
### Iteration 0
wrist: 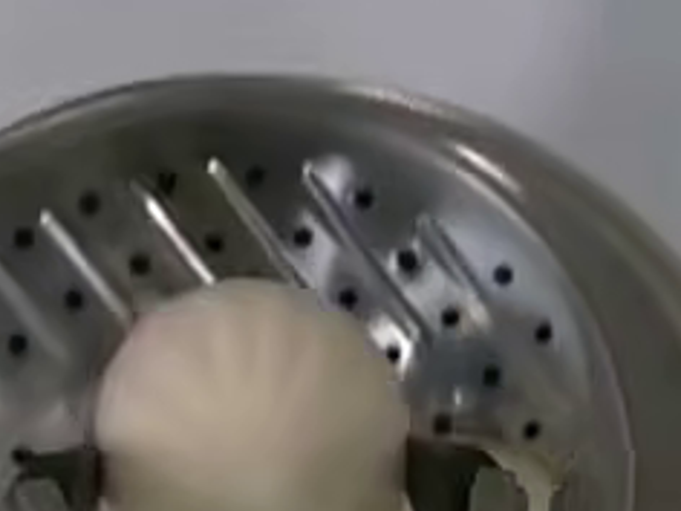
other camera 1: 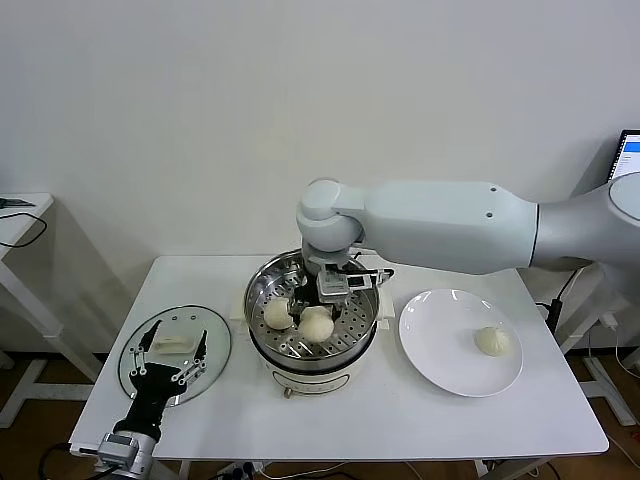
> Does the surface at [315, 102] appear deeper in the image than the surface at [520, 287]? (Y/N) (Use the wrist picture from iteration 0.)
N
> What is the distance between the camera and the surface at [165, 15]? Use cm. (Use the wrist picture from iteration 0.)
42.9

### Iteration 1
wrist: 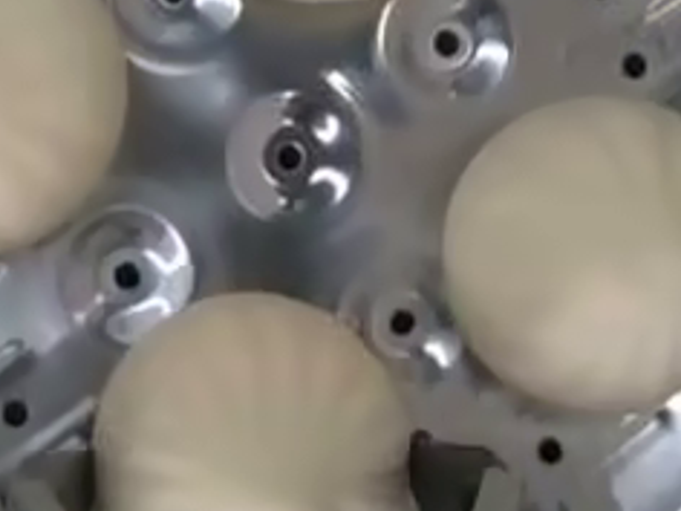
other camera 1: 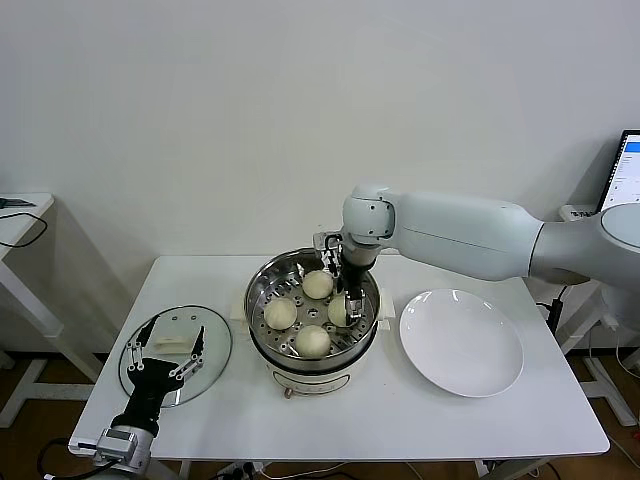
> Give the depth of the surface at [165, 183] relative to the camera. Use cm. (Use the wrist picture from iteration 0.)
29.3
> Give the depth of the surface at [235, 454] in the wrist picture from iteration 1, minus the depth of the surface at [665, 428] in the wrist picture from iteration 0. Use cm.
-9.6
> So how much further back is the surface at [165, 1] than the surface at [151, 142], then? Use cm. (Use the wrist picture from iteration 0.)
13.9
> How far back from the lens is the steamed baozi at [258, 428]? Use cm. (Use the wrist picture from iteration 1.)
22.5
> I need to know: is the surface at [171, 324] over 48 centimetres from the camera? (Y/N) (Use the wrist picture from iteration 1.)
N
